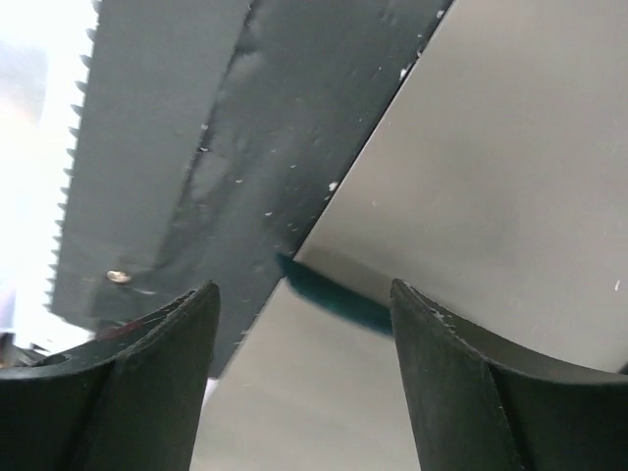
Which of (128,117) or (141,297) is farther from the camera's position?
(141,297)

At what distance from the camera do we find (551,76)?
13.6cm

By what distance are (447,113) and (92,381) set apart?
141 millimetres

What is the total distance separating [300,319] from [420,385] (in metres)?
0.10

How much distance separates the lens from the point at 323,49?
0.462ft

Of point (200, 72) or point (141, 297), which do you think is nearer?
point (200, 72)

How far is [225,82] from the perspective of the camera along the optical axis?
150 millimetres

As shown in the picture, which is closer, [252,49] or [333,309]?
[252,49]

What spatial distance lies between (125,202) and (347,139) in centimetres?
11.0

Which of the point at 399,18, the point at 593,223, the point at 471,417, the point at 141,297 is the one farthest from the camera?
the point at 141,297

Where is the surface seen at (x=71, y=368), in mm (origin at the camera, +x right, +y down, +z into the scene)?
(-45, 24, 70)

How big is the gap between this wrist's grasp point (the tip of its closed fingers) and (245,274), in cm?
5.5

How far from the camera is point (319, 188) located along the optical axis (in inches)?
6.63

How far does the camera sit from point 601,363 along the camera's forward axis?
190 millimetres

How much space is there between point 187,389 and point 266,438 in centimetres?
17.5

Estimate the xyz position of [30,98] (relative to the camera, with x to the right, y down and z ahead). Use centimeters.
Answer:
(-12.6, -6.2, 16.8)

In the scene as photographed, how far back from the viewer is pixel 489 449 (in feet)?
0.23

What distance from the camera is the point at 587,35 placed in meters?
0.13

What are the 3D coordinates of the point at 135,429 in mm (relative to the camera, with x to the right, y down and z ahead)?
(-37, 40, 80)

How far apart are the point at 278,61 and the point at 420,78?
5.4cm

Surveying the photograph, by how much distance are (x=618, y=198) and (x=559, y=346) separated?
79mm

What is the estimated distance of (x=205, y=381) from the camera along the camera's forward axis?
5.20 inches

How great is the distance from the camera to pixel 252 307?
20.6cm

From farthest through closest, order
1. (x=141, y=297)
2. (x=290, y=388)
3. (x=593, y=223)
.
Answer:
1. (x=290, y=388)
2. (x=141, y=297)
3. (x=593, y=223)

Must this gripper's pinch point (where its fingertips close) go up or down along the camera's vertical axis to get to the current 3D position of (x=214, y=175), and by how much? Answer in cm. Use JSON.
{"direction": "up", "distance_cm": 4.8}

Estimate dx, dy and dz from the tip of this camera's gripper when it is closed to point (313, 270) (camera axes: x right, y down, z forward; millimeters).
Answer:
(3, -5, 41)

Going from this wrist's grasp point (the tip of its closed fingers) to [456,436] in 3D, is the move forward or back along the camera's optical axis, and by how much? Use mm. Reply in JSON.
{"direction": "back", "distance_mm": 63}
